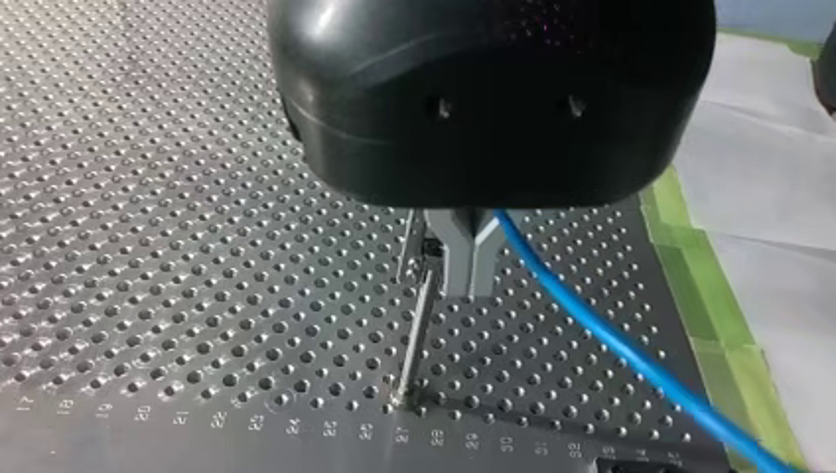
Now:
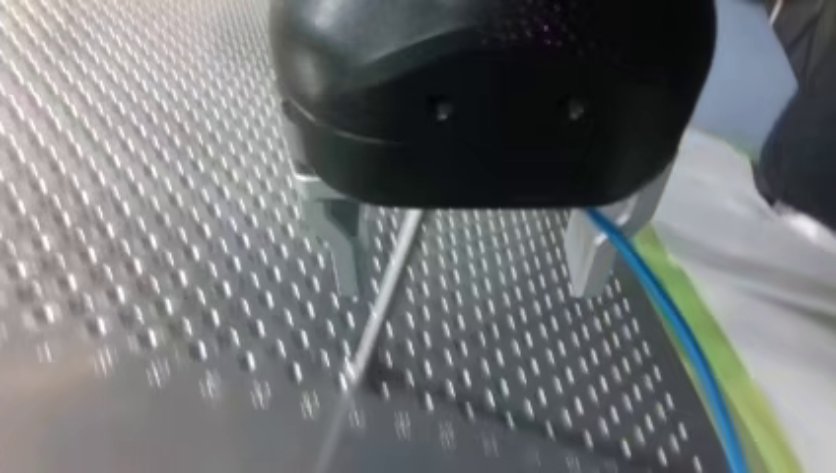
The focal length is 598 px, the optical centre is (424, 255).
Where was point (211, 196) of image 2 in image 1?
[274, 249]
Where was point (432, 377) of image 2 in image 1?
[461, 394]
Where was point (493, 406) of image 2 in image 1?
[512, 413]
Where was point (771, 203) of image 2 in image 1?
[829, 113]
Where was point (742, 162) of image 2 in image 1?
[799, 68]
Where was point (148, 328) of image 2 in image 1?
[243, 387]
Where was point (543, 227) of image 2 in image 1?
[566, 215]
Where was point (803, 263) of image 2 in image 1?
out of view
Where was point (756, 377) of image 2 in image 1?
[762, 344]
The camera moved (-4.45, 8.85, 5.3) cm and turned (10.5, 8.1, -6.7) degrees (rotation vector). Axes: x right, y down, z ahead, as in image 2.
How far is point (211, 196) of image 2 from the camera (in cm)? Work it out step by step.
Same point in image 1: (274, 249)
Lens distortion: small
Corrected for the turn = (274, 249) rotated by (-10.5, -8.1, 6.7) degrees = (173, 338)
Parallax in y = 338 − 196 = 142 px
Pixels from centre = 338 − 255 = 83 px
Depth = (focal length × move down − pixels from centre × move ahead) / parallax = (598 × 8.85 − 83 × 5.3) / 142 = (5292.3 − 439.9) / 142 = 4852.4 / 142 = 34.2 cm
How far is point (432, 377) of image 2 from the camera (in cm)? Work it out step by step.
Same point in image 1: (461, 394)
Lens distortion: small
Corrected for the turn = (461, 394) rotated by (-10.5, -8.1, 6.7) degrees = (352, 515)
Parallax in y = 515 − 377 = 138 px
Pixels from centre = 515 − 255 = 260 px
Depth = (focal length × move down − pixels from centre × move ahead) / parallax = (598 × 8.85 − 260 × 5.3) / 138 = (5292.3 − 1378) / 138 = 3914.3 / 138 = 28.4 cm
